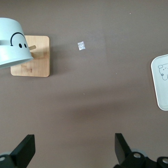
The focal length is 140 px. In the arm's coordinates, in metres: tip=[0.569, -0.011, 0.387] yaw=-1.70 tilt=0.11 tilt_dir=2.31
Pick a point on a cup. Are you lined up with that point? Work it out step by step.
Cup: pixel (4, 41)
Going straight down, the gripper lands at: (88, 84)
Offset right in the image ≈ -0.148 m
Offset up in the image ≈ 0.131 m
Image right, in the arm's axes = (cos(yaw), sin(yaw)) = (cos(-1.70), sin(-1.70)) = (-0.129, -0.992)
Image up, in the arm's axes = (-sin(yaw), cos(yaw)) = (0.992, -0.129)
Move = offset right × image right + offset up × image up = -0.148 × (-0.129, -0.992) + 0.131 × (0.992, -0.129) = (0.149, 0.130) m
Target = tip + move = (0.569, -0.011) + (0.149, 0.130) = (0.718, 0.119) m
Length of the move = √(0.149² + 0.130²) = 0.198 m
Lined up (within 0.02 m)? 0.198 ≥ 0.02, so no
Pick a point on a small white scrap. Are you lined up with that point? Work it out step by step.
Small white scrap: pixel (81, 45)
Going straight down, the gripper lands at: (88, 84)
Offset right in the image ≈ -0.026 m
Offset up in the image ≈ 0.153 m
Image right, in the arm's axes = (cos(yaw), sin(yaw)) = (cos(-1.70), sin(-1.70)) = (-0.129, -0.992)
Image up, in the arm's axes = (-sin(yaw), cos(yaw)) = (0.992, -0.129)
Move = offset right × image right + offset up × image up = -0.026 × (-0.129, -0.992) + 0.153 × (0.992, -0.129) = (0.155, 0.006) m
Target = tip + move = (0.569, -0.011) + (0.155, 0.006) = (0.724, -0.005) m
Length of the move = √(0.155² + 0.006²) = 0.155 m
Lined up (within 0.02 m)? 0.155 ≥ 0.02, so no
